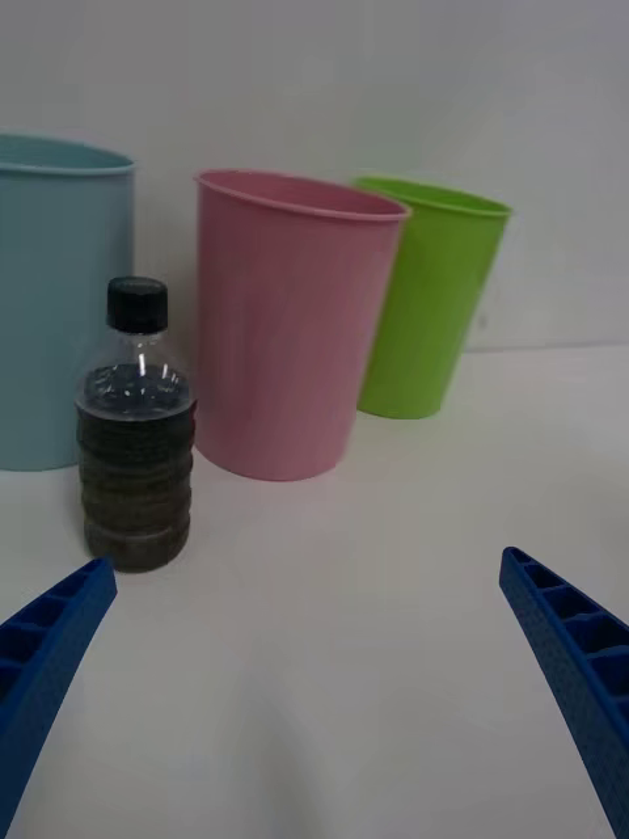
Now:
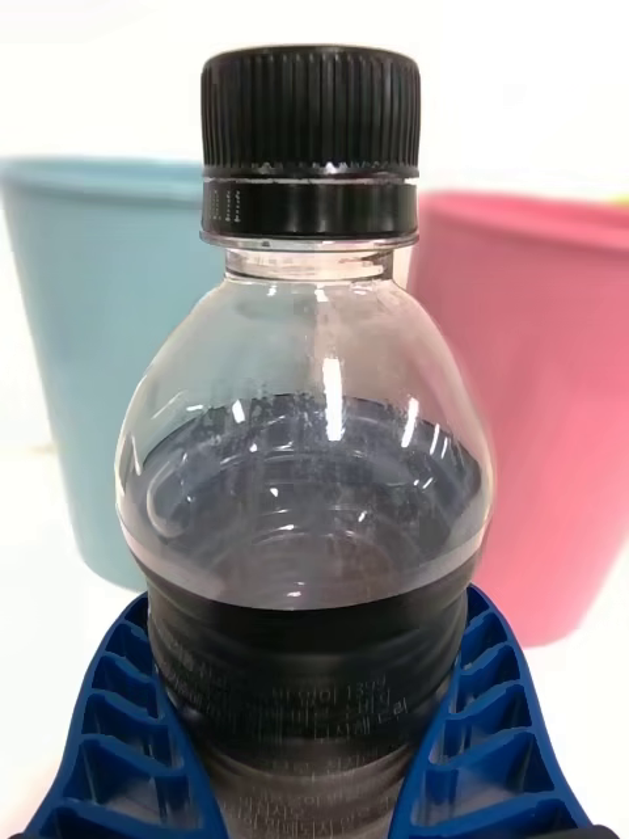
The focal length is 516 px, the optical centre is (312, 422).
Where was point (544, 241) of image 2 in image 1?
[259, 204]
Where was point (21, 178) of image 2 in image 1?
out of view
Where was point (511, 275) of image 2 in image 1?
[245, 224]
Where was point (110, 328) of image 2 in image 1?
out of view
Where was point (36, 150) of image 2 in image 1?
out of view
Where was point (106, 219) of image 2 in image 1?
out of view
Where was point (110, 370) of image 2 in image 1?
out of view
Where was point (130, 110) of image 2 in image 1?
out of view
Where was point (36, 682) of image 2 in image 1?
out of view
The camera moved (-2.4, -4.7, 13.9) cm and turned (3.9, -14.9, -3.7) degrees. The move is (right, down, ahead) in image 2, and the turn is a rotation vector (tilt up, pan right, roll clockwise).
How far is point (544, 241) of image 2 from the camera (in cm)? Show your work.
Match in image 1: (259, 204)
Lens distortion: small
Without the rotation = (259, 204) rotated by (-3.9, 14.9, 3.7) degrees = (407, 244)
Parallax in x = 407 - 544 = -137 px
Pixels from centre = 407 - 312 = 95 px
Depth = (focal length * move right - pixels from centre * move ahead) / parallax = (516 * (-2.4) - 95 * 13.9) / (-137) = (-1238.4 - 1320.5) / (-137) = -2558.9 / (-137) = 18.7 cm
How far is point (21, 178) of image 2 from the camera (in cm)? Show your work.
Match in image 1: out of view, so can't triangulate
Depth: about 19.5 cm
